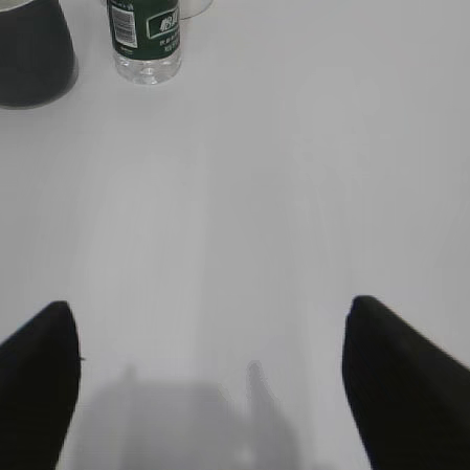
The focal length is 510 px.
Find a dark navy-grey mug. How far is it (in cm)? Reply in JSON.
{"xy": [3, 53], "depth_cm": 36.0}
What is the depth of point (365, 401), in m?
0.108
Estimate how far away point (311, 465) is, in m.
0.252
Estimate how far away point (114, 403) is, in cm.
26.7
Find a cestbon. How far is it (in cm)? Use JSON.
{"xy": [146, 36], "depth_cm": 39.3}
